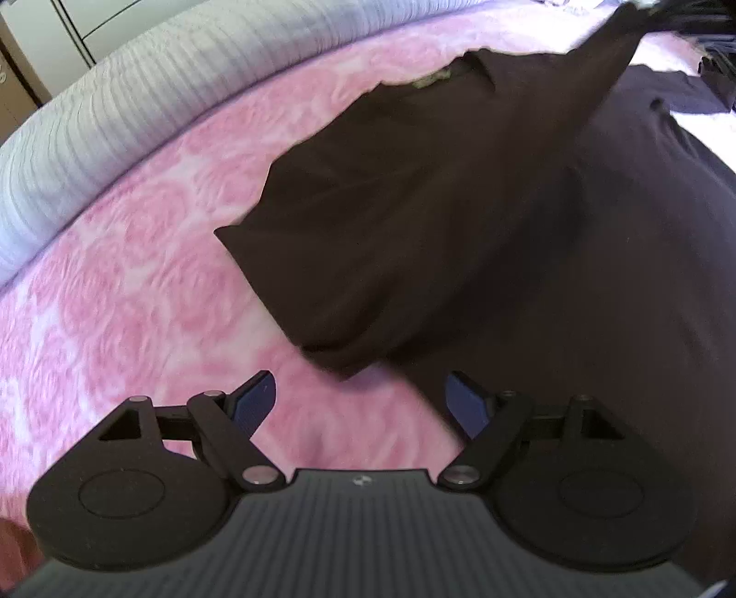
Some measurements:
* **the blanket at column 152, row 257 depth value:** 29.8 cm
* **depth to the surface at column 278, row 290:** 24.2 cm
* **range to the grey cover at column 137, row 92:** 33.4 cm
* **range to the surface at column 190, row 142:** 38.2 cm
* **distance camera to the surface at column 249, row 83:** 40.9 cm
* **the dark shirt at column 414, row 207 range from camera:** 23.6 cm
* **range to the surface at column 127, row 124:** 34.5 cm
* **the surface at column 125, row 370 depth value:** 24.2 cm
